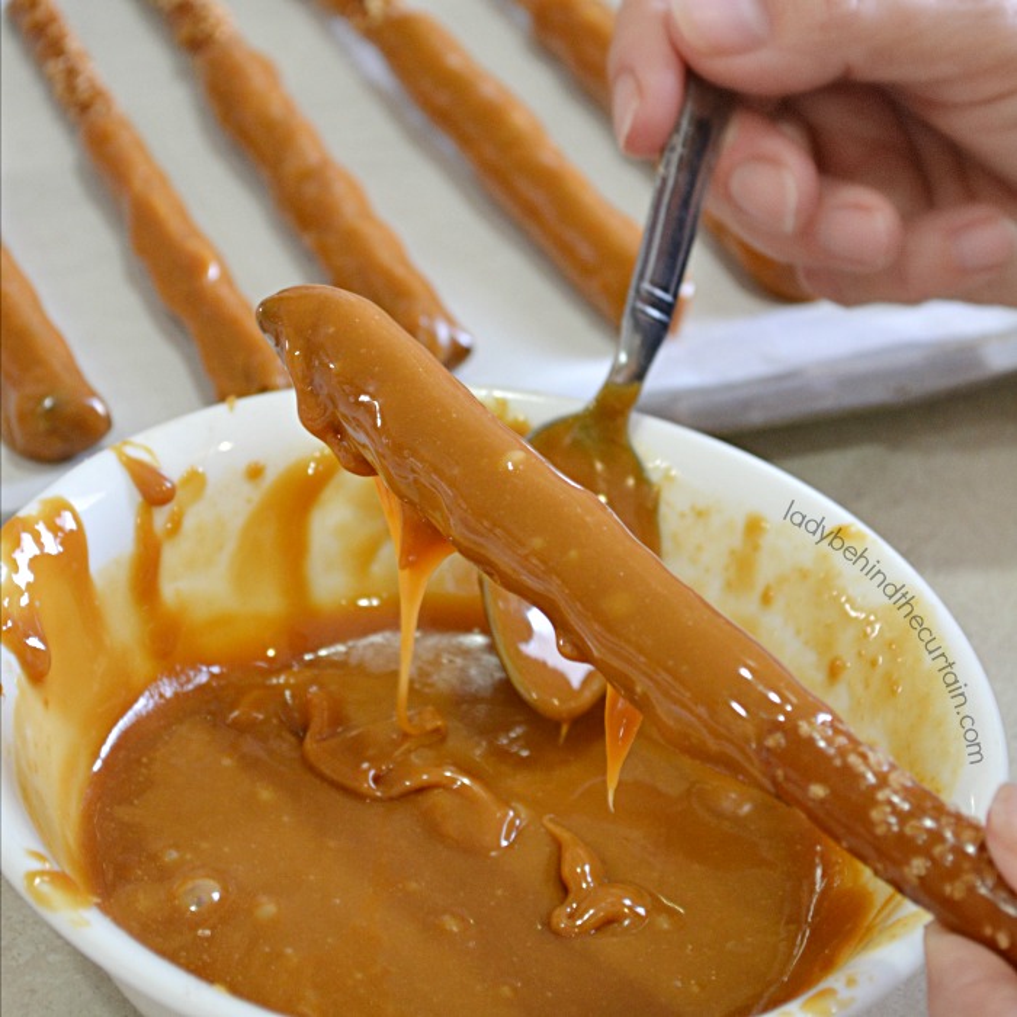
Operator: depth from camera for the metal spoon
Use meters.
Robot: 0.354m
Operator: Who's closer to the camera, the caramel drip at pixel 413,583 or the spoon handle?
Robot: The caramel drip
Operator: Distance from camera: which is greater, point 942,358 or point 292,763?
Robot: Point 942,358
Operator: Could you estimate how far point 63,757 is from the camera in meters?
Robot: 0.317m
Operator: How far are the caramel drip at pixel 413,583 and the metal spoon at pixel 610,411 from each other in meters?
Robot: 0.056m
